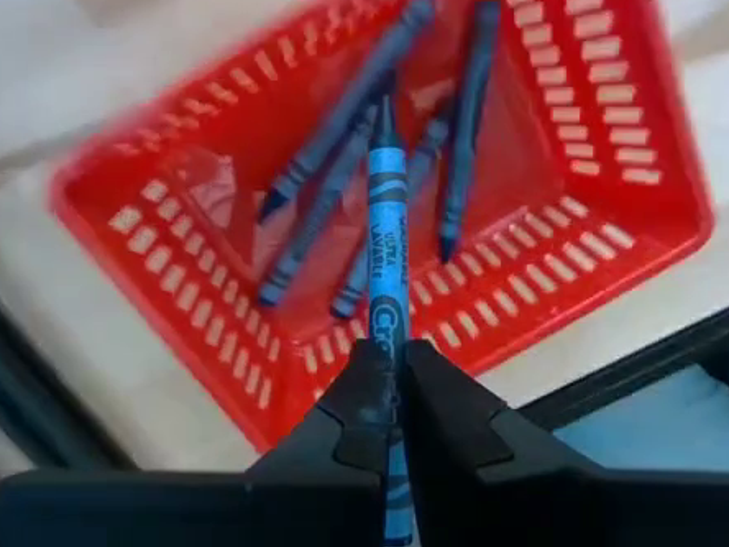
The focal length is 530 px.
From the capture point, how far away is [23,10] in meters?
0.157

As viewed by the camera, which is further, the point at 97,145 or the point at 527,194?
the point at 527,194

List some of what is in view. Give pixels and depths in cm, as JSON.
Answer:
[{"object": "red tray", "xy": [606, 222], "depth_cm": 18.0}, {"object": "blue crayon", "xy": [385, 255], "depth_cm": 11.0}]

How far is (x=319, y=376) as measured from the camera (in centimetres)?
19.2

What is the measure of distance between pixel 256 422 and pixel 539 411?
0.486 ft

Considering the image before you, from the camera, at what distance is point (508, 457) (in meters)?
0.062

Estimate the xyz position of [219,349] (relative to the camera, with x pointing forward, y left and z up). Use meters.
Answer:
(0.162, 0.045, -0.023)

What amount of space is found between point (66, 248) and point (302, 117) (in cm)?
9.7

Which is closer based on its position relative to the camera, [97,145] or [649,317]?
[97,145]

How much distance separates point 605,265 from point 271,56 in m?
0.118

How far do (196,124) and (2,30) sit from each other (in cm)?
6.3

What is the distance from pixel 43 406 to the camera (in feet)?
0.615

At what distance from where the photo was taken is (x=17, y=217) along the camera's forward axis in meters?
0.180

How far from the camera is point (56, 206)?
124 millimetres

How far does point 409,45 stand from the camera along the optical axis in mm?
178

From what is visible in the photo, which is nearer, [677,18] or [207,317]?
[207,317]

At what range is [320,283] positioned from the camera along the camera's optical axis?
0.670ft

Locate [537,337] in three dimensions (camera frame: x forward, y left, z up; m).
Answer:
(0.165, -0.053, -0.020)
